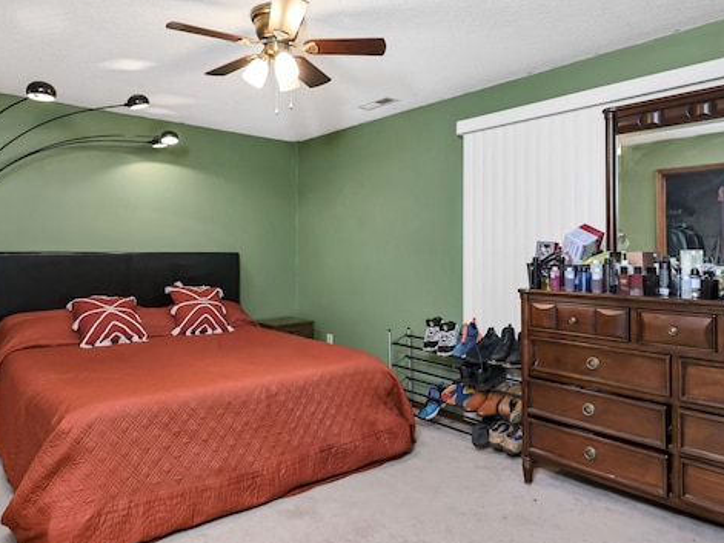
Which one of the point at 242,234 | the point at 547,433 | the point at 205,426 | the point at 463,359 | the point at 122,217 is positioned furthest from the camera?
the point at 242,234

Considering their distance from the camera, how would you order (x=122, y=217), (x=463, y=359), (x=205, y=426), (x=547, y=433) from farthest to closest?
(x=122, y=217) → (x=463, y=359) → (x=547, y=433) → (x=205, y=426)

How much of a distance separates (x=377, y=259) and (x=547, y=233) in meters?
1.62

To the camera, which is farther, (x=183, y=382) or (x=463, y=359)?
(x=463, y=359)

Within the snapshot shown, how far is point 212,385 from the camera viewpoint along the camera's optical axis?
2.47 m

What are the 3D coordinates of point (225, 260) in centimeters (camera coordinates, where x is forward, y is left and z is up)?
(479, 131, 10)

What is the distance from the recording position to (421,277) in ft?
14.0

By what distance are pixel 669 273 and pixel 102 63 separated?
339 cm

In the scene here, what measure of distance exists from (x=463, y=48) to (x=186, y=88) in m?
1.95

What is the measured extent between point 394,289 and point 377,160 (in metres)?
1.16

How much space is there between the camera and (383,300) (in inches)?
181

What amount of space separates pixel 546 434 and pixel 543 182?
61.4 inches

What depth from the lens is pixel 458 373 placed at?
3.99 metres

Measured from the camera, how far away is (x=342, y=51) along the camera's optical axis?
7.67ft

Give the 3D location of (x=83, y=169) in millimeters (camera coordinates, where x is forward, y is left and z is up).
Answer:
(4004, 2290, 834)

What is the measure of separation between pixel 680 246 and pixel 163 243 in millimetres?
3810

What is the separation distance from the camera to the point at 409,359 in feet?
14.4

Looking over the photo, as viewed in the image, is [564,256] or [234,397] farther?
[564,256]

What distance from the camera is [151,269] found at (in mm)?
4314

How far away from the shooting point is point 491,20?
8.89 ft

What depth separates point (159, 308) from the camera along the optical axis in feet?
13.6

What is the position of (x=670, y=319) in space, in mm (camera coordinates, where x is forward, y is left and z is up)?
(2482, -1381, -211)

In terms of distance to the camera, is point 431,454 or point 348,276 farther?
point 348,276
